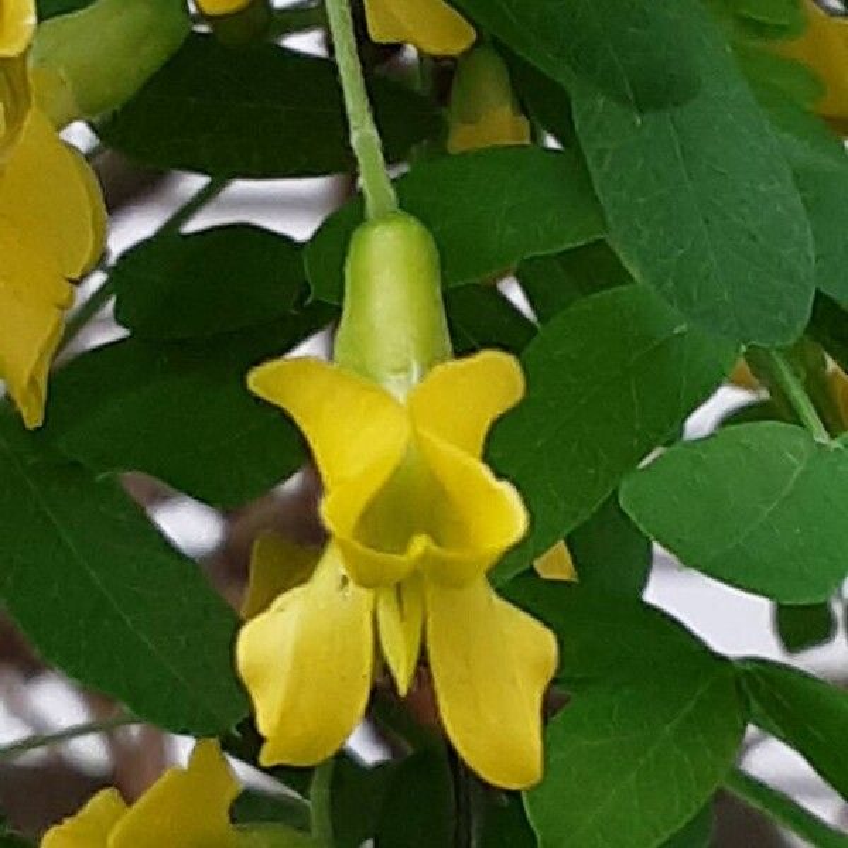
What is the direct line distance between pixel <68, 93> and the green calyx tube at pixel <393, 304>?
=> 0.020m
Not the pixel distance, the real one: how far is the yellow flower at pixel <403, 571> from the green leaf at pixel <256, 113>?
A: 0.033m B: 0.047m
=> B
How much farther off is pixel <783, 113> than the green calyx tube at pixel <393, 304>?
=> 0.021m
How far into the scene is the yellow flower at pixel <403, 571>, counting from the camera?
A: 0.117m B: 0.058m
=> A
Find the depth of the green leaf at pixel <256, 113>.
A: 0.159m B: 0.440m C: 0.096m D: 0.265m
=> A
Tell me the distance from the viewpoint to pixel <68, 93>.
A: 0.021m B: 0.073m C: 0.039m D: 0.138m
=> D
